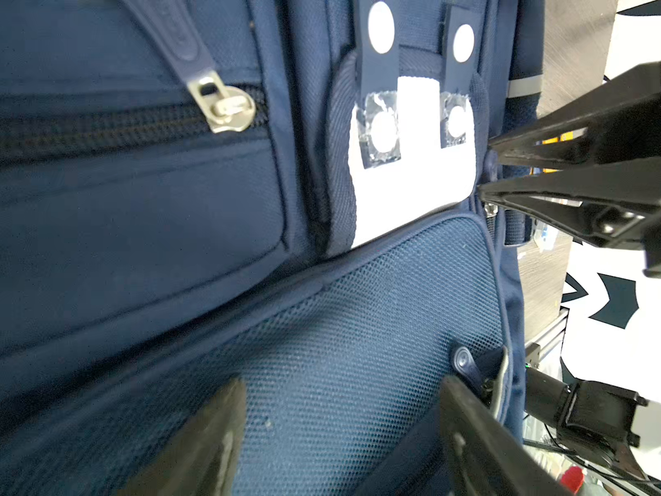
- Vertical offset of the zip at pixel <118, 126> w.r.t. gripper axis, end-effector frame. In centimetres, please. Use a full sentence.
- The gripper's vertical error to the zip at pixel <118, 126>, expressed in its own frame, is 8.0 cm up.
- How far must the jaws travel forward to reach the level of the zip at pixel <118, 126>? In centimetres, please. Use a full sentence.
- The forward distance from the fingertips along the approach axis to the zip at pixel <118, 126> is 1.6 cm.
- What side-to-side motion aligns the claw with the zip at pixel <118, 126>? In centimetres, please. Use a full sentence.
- The lateral shift required before the jaws line up with the zip at pixel <118, 126> is 5.6 cm left.
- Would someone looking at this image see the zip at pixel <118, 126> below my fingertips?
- No.
